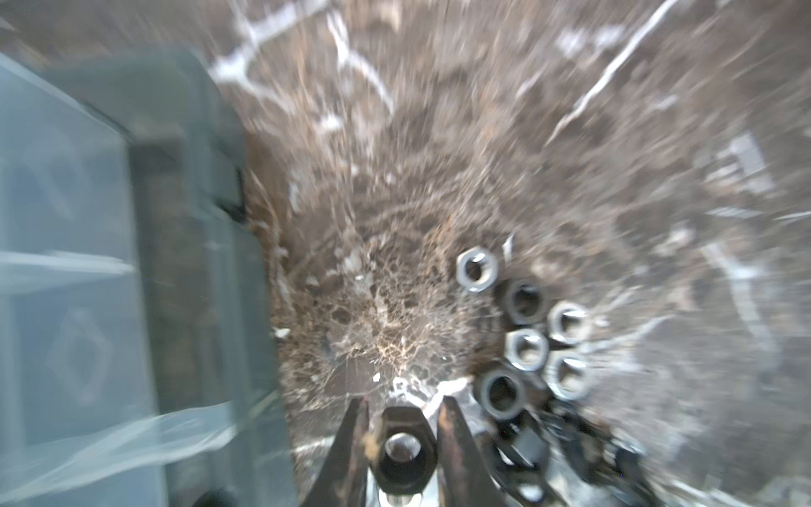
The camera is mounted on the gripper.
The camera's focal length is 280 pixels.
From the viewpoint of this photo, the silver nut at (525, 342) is 0.158 metres away.
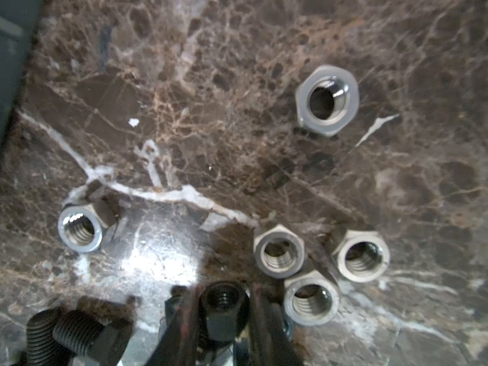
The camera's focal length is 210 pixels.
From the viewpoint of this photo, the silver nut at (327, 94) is 0.081 metres away.
